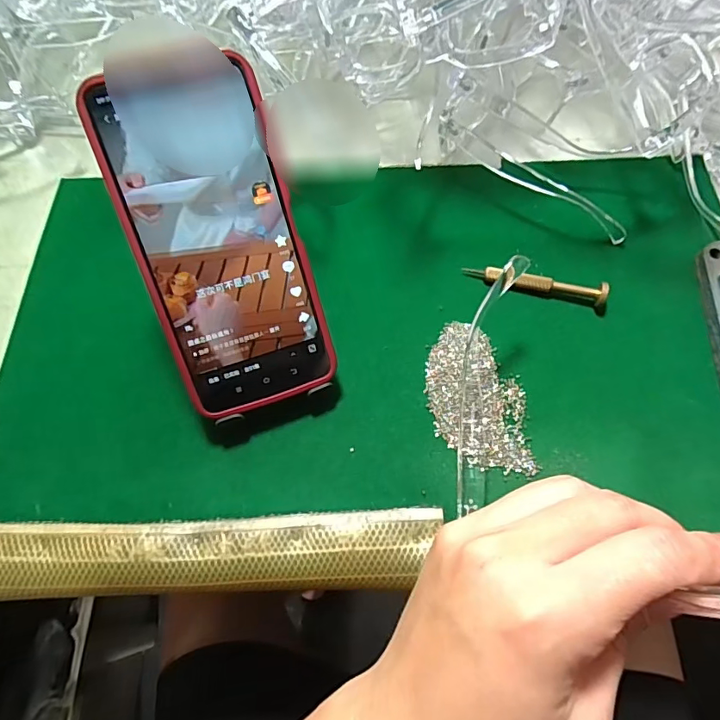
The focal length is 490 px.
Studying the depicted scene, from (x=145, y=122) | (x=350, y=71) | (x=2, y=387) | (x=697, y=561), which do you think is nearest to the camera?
(x=697, y=561)

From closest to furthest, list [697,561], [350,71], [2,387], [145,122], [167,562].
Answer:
[697,561], [145,122], [167,562], [2,387], [350,71]

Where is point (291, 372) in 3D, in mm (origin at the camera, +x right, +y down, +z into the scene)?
(-38, 7, 270)

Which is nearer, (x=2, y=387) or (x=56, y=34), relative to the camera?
(x=2, y=387)

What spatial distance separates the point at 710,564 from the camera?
0.138 m

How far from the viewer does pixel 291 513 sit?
10.32 inches

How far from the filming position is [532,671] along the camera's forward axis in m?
0.131

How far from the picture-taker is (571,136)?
0.375 meters

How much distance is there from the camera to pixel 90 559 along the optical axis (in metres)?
0.249

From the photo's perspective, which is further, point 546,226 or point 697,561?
point 546,226

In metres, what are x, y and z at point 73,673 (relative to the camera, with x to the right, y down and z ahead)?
(-0.378, 0.413, 0.640)

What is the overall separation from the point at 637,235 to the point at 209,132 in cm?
27.9

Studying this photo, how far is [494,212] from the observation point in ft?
1.115

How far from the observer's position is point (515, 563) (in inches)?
5.76

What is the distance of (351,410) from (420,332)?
2.65 inches

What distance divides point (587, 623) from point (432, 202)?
28.6 cm

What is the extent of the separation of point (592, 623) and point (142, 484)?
230 millimetres

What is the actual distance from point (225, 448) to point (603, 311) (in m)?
0.246

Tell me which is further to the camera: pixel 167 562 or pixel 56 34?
pixel 56 34

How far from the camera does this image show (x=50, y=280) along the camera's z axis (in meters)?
0.329

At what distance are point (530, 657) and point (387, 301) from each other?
0.223 metres

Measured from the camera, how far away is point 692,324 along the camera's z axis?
30.1 centimetres

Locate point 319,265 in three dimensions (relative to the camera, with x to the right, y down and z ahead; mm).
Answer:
(-28, -64, 328)
